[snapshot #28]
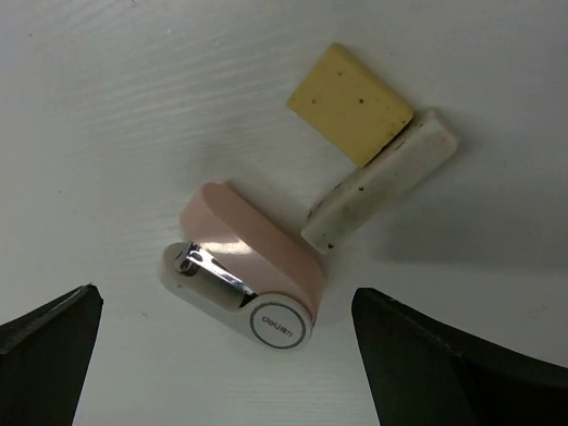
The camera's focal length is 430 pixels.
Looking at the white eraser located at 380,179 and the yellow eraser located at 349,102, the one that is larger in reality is the white eraser.
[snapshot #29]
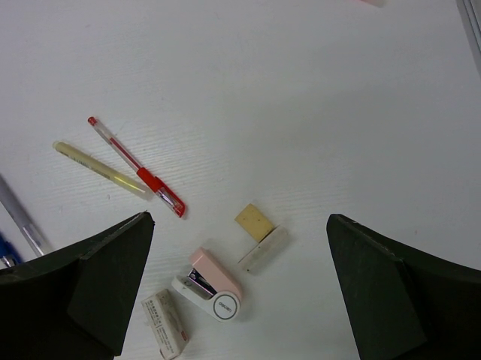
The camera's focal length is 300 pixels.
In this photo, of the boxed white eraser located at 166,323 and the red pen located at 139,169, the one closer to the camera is the boxed white eraser.
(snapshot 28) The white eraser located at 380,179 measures 0.014 m across.
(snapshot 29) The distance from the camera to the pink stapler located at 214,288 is 0.258 m.
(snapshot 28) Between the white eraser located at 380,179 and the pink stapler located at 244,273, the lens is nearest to the white eraser.
